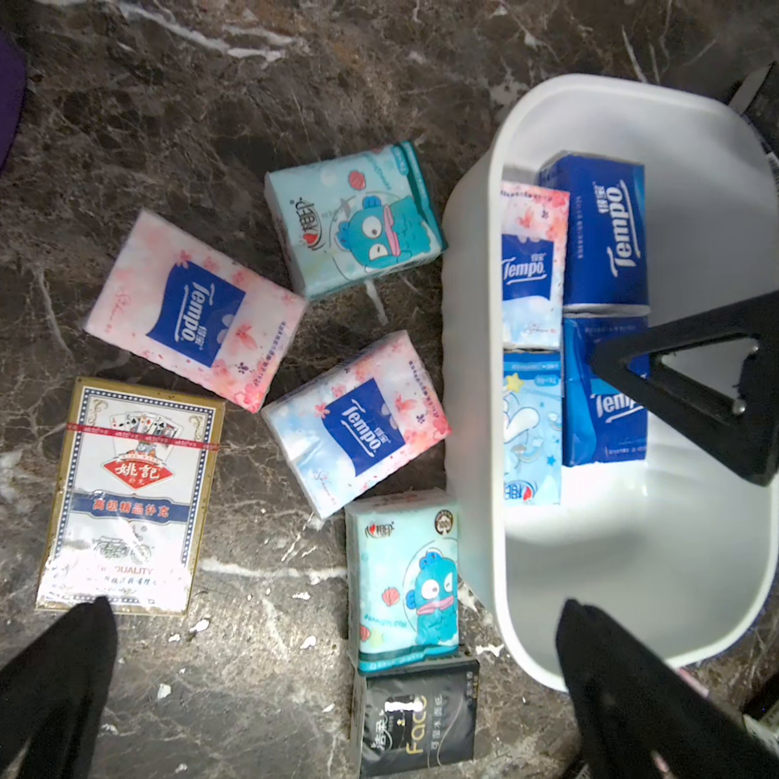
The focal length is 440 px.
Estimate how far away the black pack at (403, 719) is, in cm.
22.4
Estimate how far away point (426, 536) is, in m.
0.204
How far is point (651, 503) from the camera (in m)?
0.268
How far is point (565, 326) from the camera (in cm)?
22.2
